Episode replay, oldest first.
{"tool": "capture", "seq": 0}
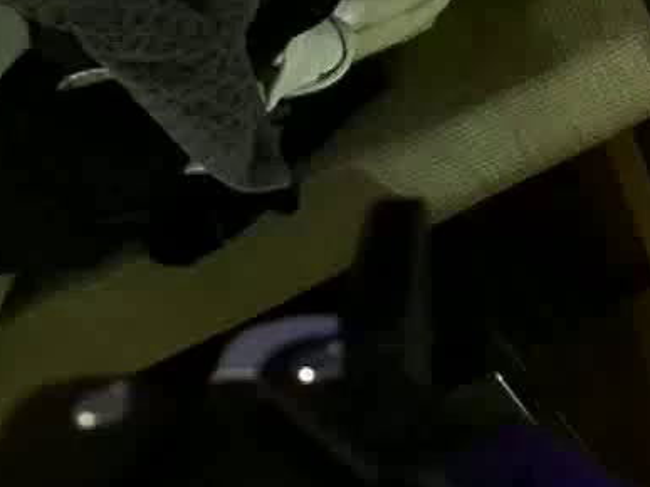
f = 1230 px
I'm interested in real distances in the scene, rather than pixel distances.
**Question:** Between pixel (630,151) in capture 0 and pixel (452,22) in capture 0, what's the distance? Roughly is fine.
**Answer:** approx 20 inches

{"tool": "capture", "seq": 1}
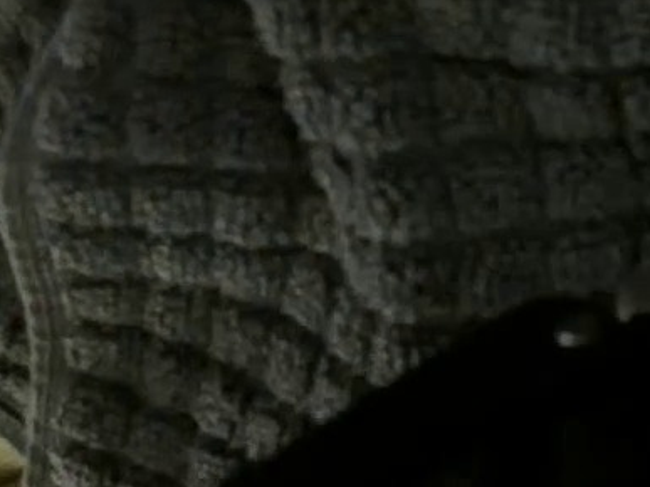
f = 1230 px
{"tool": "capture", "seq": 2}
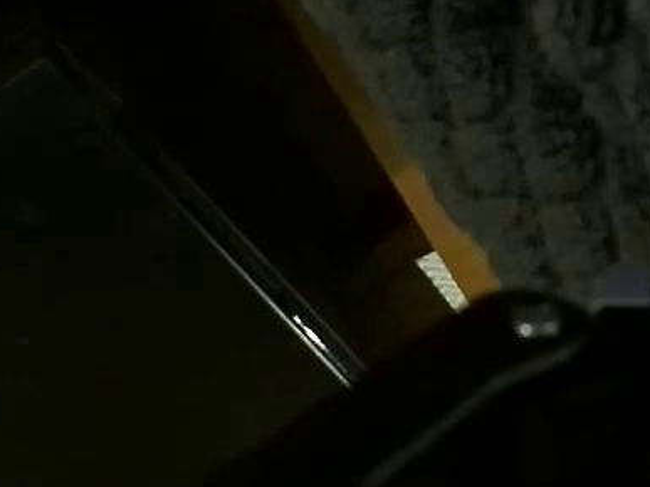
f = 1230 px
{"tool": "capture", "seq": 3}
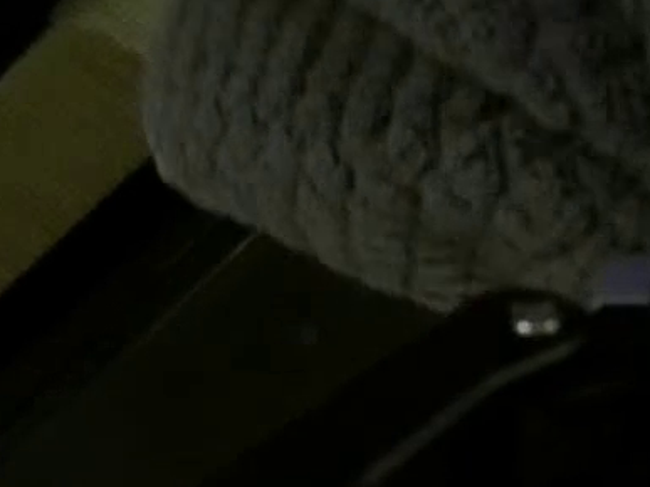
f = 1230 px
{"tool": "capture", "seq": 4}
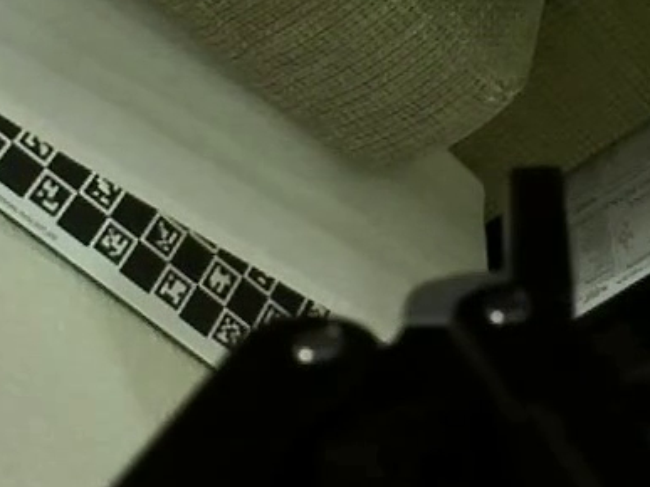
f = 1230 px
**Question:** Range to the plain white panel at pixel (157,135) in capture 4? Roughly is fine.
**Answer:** The camera is 24 inches from the plain white panel at pixel (157,135) in capture 4.

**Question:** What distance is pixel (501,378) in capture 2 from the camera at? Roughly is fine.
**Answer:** About 4 inches.

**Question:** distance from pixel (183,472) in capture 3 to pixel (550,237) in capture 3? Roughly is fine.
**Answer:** About 24 inches, straight-line.

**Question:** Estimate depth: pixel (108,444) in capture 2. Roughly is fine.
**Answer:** 33 inches from the camera.

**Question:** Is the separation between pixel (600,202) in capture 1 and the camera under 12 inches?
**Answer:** Yep

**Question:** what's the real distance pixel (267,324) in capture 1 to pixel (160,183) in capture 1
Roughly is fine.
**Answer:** That's roughly 1 inch.

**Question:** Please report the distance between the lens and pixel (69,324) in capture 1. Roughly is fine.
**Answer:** It's 9 inches away.

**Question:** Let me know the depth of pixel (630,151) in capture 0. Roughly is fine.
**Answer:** It's 59 inches away.

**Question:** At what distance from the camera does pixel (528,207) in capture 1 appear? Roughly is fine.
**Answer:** Roughly 6 inches.

